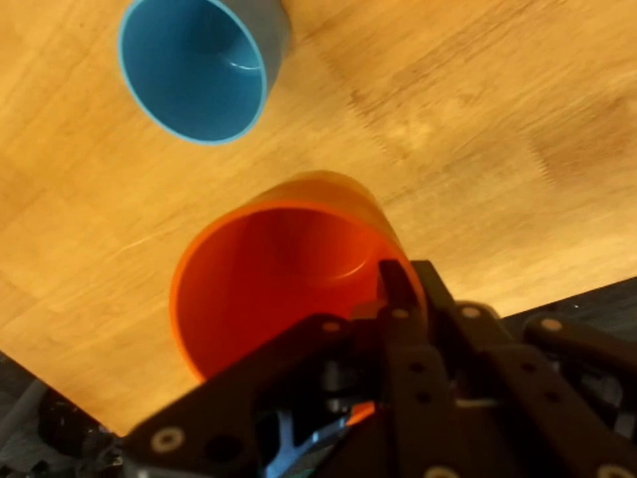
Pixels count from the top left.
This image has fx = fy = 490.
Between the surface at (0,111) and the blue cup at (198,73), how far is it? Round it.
20 centimeters
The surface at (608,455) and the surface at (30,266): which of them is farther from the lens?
the surface at (30,266)
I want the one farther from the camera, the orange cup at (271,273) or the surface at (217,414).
the orange cup at (271,273)
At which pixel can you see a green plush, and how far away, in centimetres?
no green plush in this image
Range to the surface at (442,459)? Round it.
7 centimeters
